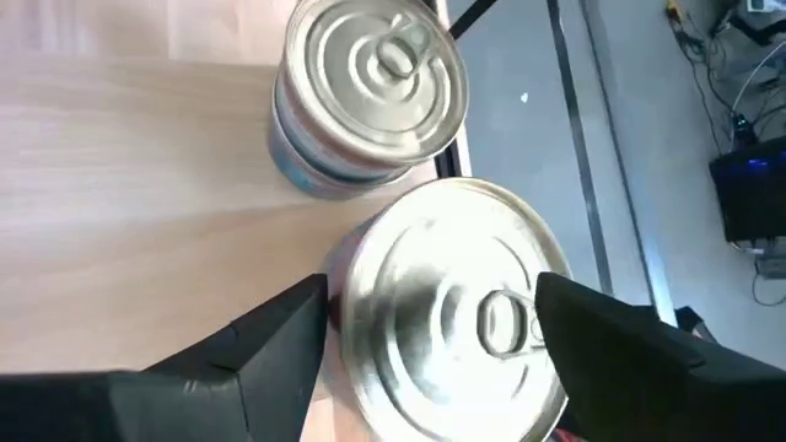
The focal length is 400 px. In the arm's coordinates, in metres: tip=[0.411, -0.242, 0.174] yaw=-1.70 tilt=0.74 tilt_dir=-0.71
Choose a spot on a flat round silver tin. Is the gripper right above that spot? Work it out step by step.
Flat round silver tin: at (448, 308)
Where the gripper would land: (409, 293)
Offset right in the picture ≈ 0.014 m
Offset up in the picture ≈ -0.004 m
Picture right, in the arm's axes = (cos(yaw), sin(yaw)) = (cos(-1.70), sin(-1.70)) = (-0.129, -0.992)
Picture up, in the arm's axes = (-sin(yaw), cos(yaw)) = (0.992, -0.129)
Move = offset right × picture right + offset up × picture up = 0.014 × (-0.129, -0.992) + (-0.004) × (0.992, -0.129) = (-0.006, -0.013) m
New position = tip + move = (0.411, -0.242) + (-0.006, -0.013) = (0.405, -0.255) m
Length of the move = √((-0.006)² + (-0.013)²) = 0.014 m
Lined up (within 0.02 m)? 0.014 < 0.02, so yes
